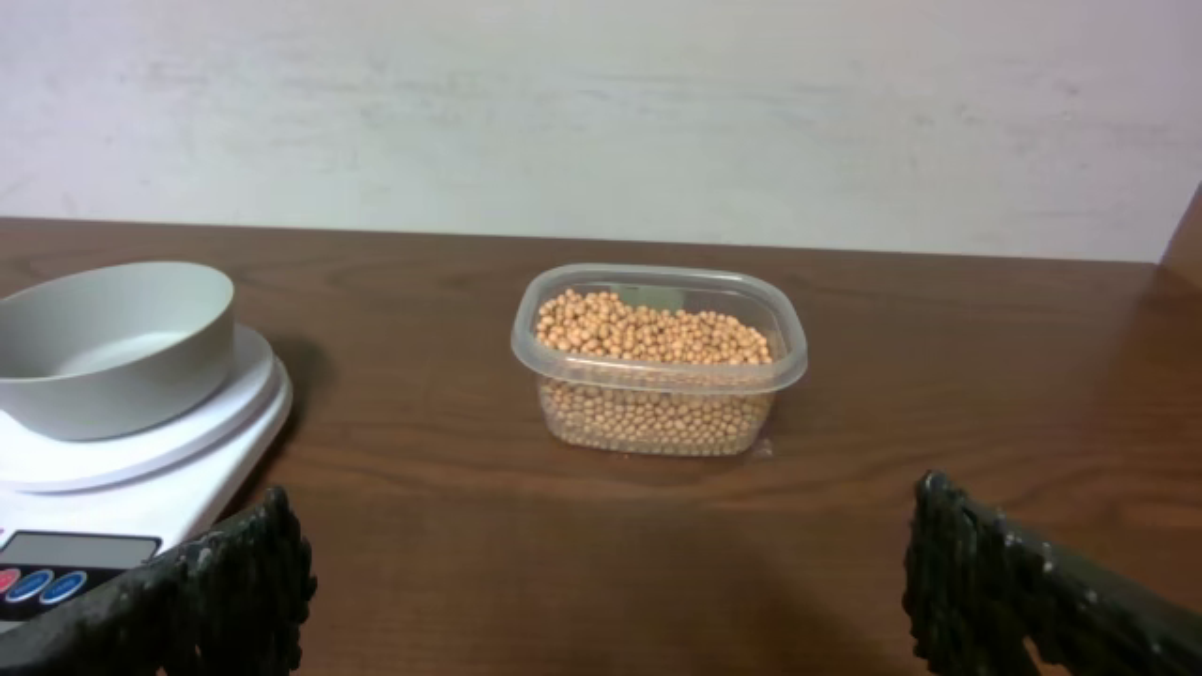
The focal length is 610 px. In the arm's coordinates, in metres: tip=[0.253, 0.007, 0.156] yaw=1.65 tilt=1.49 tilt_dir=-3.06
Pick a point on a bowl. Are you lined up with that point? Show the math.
Bowl: pixel (109, 338)
Where the gripper would land if lowered straight down: below the image
Offset right in the image ≈ -0.282 m
Offset up in the image ≈ 0.237 m
Image right, in the arm's axes = (cos(yaw), sin(yaw)) = (cos(1.65), sin(1.65)) = (-0.079, 0.997)
Image up, in the arm's axes = (-sin(yaw), cos(yaw)) = (-0.997, -0.079)
Move = offset right × image right + offset up × image up = -0.282 × (-0.079, 0.997) + 0.237 × (-0.997, -0.079) = (-0.214, -0.300) m
Goal = tip + move = (0.253, 0.007) + (-0.214, -0.300) = (0.039, -0.293) m
Length of the move = √((-0.214)² + (-0.300)²) = 0.369 m
Lined up (within 0.02 m)? 0.369 ≥ 0.02, so no
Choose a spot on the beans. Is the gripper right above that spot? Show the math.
Beans: pixel (648, 338)
Where the gripper would land if lowered straight down: below the image
Offset right in the image ≈ 0.031 m
Offset up in the image ≈ 0.246 m
Image right, in the arm's axes = (cos(yaw), sin(yaw)) = (cos(1.65), sin(1.65)) = (-0.079, 0.997)
Image up, in the arm's axes = (-sin(yaw), cos(yaw)) = (-0.997, -0.079)
Move = offset right × image right + offset up × image up = 0.031 × (-0.079, 0.997) + 0.246 × (-0.997, -0.079) = (-0.248, 0.011) m
Goal = tip + move = (0.253, 0.007) + (-0.248, 0.011) = (0.005, 0.018) m
Length of the move = √((-0.248)² + 0.011²) = 0.248 m
Lined up (within 0.02 m)? 0.248 ≥ 0.02, so no
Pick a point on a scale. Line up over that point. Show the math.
Scale: pixel (160, 460)
Where the gripper would land if lowered straight down: below the image
Offset right in the image ≈ -0.210 m
Offset up in the image ≈ 0.158 m
Image right, in the arm's axes = (cos(yaw), sin(yaw)) = (cos(1.65), sin(1.65)) = (-0.079, 0.997)
Image up, in the arm's axes = (-sin(yaw), cos(yaw)) = (-0.997, -0.079)
Move = offset right × image right + offset up × image up = -0.210 × (-0.079, 0.997) + 0.158 × (-0.997, -0.079) = (-0.141, -0.222) m
Goal = tip + move = (0.253, 0.007) + (-0.141, -0.222) = (0.112, -0.215) m
Length of the move = √((-0.141)² + (-0.222)²) = 0.263 m
Lined up before moving (within 0.02 m)? 0.263 ≥ 0.02, so no
